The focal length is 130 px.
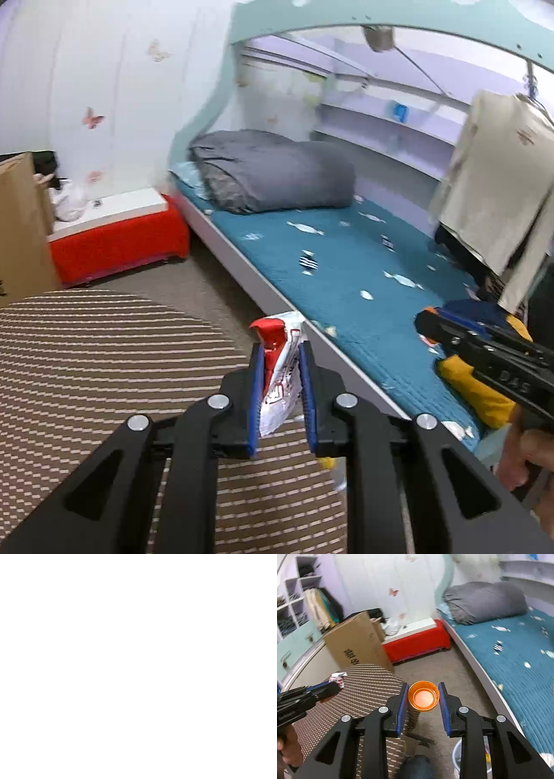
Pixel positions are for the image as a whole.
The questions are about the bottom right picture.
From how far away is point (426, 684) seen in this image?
120 millimetres

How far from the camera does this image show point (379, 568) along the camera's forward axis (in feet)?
3.85

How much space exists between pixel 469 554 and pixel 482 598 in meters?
0.86

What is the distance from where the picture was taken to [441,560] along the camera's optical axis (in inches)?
44.56

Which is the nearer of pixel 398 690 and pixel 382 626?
pixel 398 690

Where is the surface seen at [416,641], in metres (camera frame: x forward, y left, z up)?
(1.447, -0.012, 0.287)

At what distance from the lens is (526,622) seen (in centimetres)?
76.1

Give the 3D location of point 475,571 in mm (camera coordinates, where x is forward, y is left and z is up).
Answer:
(1192, -798, 1273)

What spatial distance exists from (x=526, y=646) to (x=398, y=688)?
840mm

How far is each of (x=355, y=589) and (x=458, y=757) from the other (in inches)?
78.49

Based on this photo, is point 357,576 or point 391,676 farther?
point 357,576

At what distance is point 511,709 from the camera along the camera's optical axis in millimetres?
397

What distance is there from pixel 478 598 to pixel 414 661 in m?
1.07

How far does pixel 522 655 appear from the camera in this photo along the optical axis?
1.823 feet

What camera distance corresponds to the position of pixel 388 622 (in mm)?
1461

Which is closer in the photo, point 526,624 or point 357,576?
point 526,624

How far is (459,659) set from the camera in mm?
1368
